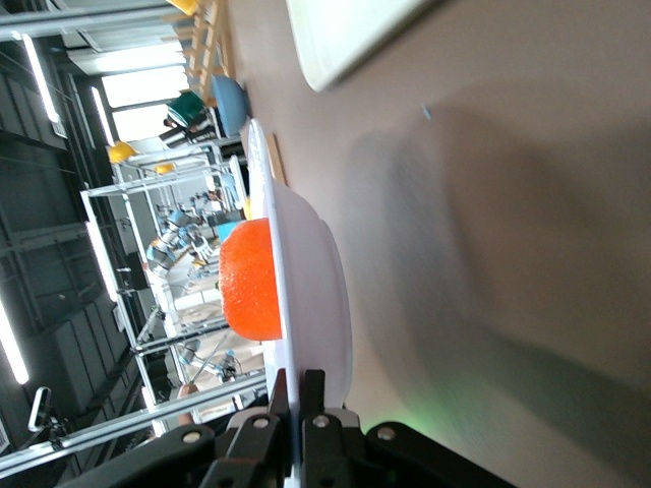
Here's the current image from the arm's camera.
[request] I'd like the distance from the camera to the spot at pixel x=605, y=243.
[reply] 12.0 cm.
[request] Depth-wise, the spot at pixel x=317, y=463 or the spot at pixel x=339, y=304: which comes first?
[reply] The spot at pixel x=317, y=463.
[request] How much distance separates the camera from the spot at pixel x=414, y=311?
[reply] 27.4 cm.
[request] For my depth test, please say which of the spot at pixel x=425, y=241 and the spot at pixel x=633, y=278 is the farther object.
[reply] The spot at pixel x=425, y=241.
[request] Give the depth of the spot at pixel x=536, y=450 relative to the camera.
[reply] 18.0 cm.
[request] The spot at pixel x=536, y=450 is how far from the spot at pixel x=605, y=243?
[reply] 11.3 cm.
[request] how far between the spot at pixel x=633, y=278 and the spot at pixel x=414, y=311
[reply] 16.6 cm.
